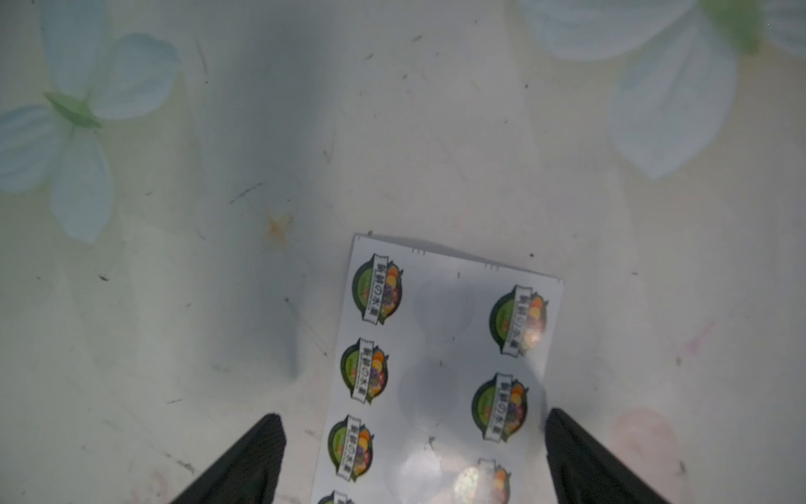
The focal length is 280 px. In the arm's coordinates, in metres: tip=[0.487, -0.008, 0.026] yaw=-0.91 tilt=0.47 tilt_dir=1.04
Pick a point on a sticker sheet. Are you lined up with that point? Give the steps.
Sticker sheet: at (440, 349)
Where the gripper would land: (414, 403)
Gap right in the image ≈ 0.010 m
Gap up in the image ≈ 0.020 m
Image right, in the arm's axes = (cos(yaw), sin(yaw)) = (cos(-0.91), sin(-0.91)) = (0.614, -0.790)
Image up, in the arm's axes = (-sin(yaw), cos(yaw)) = (0.790, 0.614)
Move = gap right × image right + gap up × image up = 0.010 × (0.614, -0.790) + 0.020 × (0.790, 0.614) = (0.022, 0.004) m
New position = tip + move = (0.487, -0.008) + (0.022, 0.004) = (0.509, -0.004) m
Length of the move = √(0.022² + 0.004²) = 0.022 m
Lined up (within 0.02 m)? 0.022 ≥ 0.02, so no
